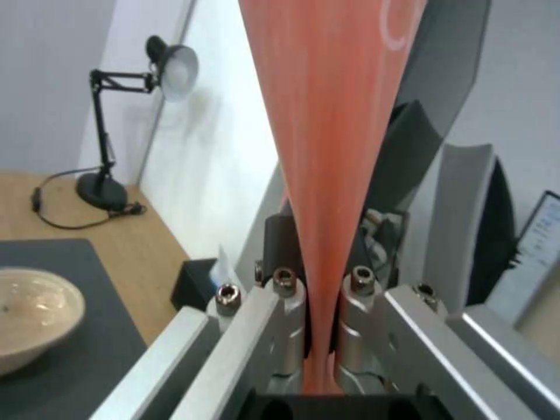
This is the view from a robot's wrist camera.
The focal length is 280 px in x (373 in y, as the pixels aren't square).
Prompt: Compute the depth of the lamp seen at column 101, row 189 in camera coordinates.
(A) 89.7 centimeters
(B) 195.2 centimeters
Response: A

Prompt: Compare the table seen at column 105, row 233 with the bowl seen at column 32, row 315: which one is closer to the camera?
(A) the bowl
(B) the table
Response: A

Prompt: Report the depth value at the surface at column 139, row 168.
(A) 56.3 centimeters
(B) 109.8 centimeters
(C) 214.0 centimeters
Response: B

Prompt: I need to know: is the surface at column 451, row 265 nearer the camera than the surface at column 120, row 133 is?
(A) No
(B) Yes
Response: A

